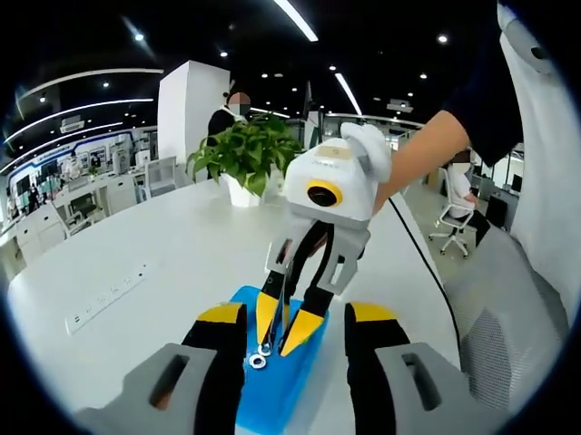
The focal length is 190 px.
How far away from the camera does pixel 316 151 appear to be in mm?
131

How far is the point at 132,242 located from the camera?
1.346 ft

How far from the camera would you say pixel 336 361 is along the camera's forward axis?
0.187 m

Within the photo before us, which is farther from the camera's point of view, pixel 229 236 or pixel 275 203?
pixel 275 203

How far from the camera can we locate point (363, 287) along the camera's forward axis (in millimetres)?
314

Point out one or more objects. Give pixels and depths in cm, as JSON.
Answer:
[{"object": "washer", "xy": [257, 362], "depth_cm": 18.2}]

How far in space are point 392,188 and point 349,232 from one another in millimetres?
103

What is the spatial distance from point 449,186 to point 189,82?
149.57 inches

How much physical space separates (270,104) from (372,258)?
18.628 ft

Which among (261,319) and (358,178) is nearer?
(358,178)

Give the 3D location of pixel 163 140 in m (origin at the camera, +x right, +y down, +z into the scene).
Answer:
(-2.337, -1.409, 2.652)

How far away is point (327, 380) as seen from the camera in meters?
0.162

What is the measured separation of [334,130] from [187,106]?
426.9cm

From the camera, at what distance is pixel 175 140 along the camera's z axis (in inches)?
99.92

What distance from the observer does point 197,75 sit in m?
2.180

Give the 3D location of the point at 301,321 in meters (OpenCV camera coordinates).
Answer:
(0.006, 0.080, 0.136)

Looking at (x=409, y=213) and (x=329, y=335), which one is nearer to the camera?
(x=329, y=335)

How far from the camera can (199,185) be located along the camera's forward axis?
1.045 meters
